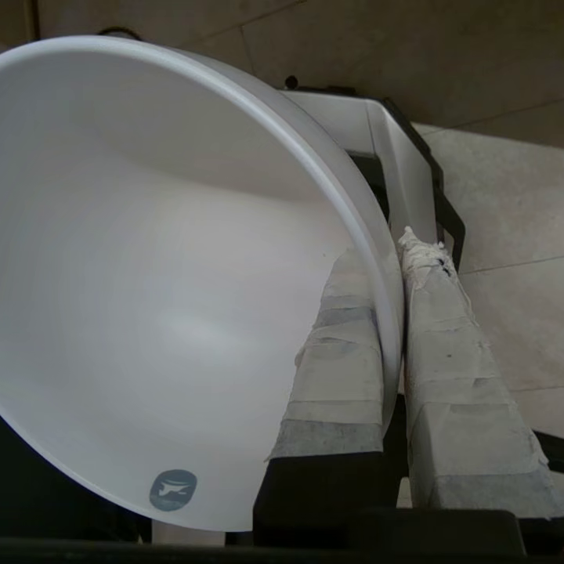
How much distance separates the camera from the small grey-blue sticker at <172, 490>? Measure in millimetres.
160mm.
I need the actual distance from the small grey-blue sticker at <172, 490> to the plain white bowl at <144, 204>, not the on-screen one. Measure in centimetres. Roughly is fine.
9cm.
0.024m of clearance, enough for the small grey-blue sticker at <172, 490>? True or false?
True.
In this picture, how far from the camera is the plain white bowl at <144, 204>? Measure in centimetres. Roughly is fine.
16cm.
